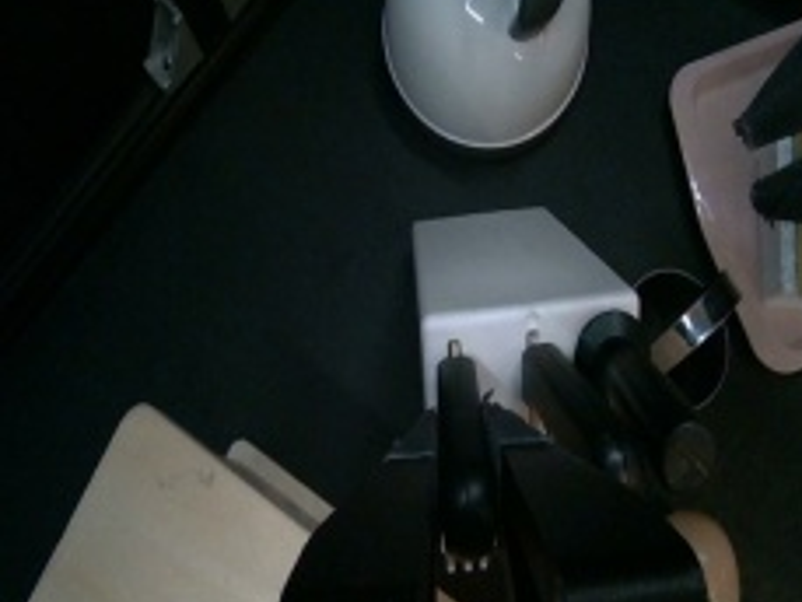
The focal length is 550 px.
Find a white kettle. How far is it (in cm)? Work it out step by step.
Location: (488, 12)
Edge pixels: (383, 22), (586, 22)
Size in pixels = 586 - 383 = 203 px
Physical size ≈ 11.3 cm
Depth = focal length * physical size / size in pixels = 550 * 11.3 / 203 = 30.6 cm
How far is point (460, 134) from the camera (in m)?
0.318
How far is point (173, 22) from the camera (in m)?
0.296
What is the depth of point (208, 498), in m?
0.182
